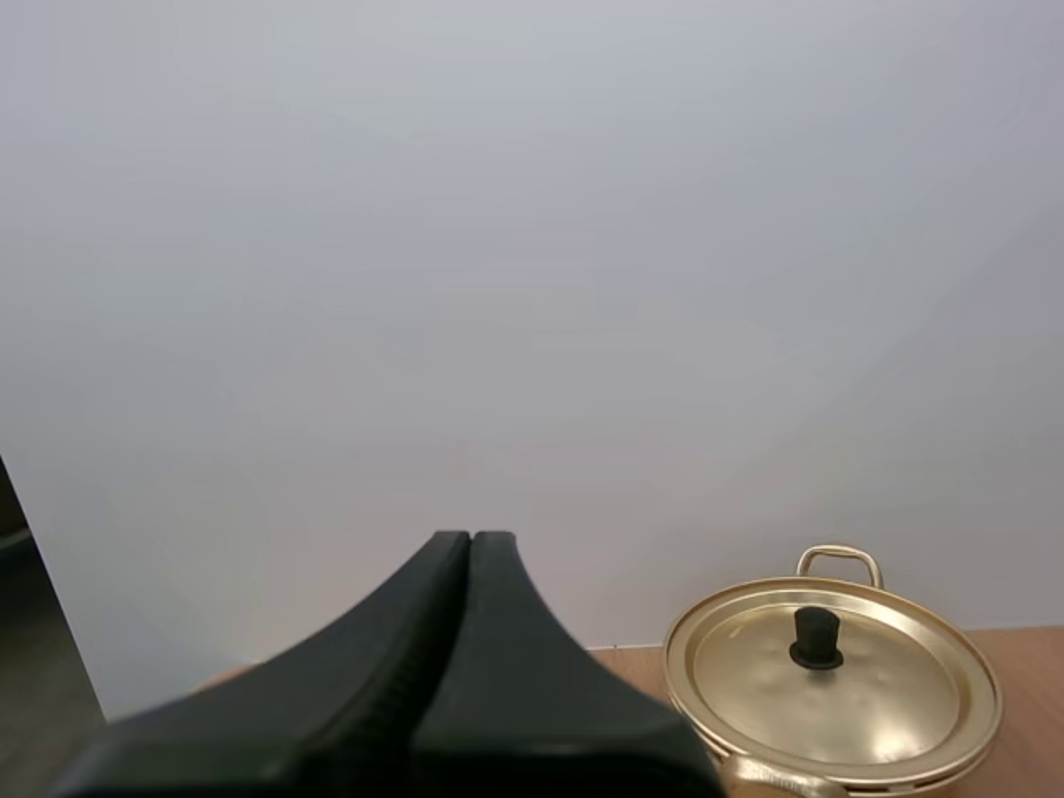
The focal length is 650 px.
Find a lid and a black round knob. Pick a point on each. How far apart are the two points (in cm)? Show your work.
Lid: pixel (833, 680), depth ≈ 34.0 cm
Black round knob: pixel (815, 649), depth ≈ 34.8 cm
Gap across the image ≈ 1.6 cm
Depth gap = 34.8 - 34.0 = 0.8 cm
Distance = √(gap across the image² + depth gap²) = √(1.6² + 0.8²) = 1.8 cm
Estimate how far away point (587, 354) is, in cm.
44.6
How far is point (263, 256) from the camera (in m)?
0.433
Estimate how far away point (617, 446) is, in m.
0.464
